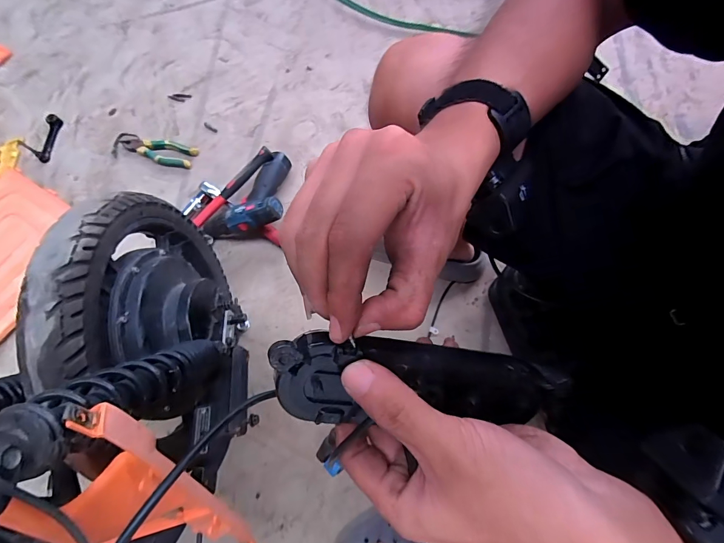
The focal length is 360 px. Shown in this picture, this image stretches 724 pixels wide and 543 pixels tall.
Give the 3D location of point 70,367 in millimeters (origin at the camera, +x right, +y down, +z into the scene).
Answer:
(-266, 88, 328)

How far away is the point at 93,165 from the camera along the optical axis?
33.63 inches

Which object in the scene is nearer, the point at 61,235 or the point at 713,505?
the point at 713,505

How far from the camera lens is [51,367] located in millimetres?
320

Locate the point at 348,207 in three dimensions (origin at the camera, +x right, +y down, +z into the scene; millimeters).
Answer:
(-6, -27, 152)

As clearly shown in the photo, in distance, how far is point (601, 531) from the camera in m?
0.15

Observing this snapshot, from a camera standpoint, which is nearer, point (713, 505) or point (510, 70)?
point (713, 505)

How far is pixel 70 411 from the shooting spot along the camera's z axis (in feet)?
0.68

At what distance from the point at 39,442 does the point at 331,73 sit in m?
0.92

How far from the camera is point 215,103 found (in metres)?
0.89

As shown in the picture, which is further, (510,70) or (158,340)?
(158,340)

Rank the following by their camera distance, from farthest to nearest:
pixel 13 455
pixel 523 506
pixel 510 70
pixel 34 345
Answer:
pixel 34 345 > pixel 510 70 > pixel 13 455 > pixel 523 506

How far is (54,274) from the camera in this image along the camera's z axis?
1.107ft

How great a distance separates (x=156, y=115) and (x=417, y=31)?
688mm

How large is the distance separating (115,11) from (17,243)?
72.5 centimetres

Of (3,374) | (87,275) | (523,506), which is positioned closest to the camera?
(523,506)

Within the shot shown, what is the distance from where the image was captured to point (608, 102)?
0.32 meters

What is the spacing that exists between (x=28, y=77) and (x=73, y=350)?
105.5 centimetres

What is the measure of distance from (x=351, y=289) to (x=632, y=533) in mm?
157

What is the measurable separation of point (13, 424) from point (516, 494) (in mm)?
260

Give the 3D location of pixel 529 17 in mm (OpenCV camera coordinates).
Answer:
(112, -170, 243)

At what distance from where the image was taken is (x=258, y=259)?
0.76 metres

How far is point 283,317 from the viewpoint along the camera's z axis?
709 millimetres
